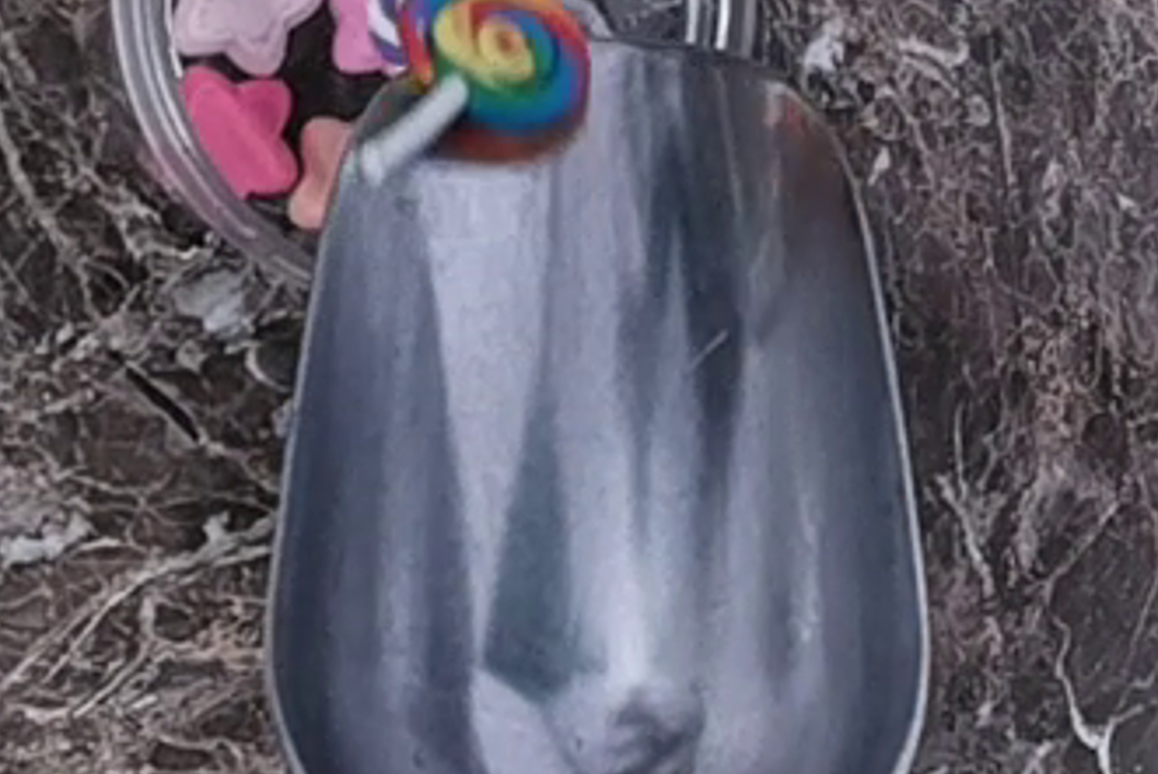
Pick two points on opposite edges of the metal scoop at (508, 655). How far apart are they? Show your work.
Actual span: about 5.8 cm
Opposite edges: (275, 689), (923, 596)
Apparent span = sqrt((923 - 275)^2 + (689 - 596)^2) = 655 px
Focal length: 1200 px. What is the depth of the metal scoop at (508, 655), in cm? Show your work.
Distance = focal length * actual span / apparent span = 1200 * 5.8 / 655 = 10.6 cm
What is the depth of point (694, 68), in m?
0.136
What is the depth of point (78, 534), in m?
0.187
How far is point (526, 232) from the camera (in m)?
0.126
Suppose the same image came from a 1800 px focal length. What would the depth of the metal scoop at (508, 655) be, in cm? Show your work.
Distance = focal length * actual span / apparent span = 1800 * 5.8 / 655 = 15.9 cm
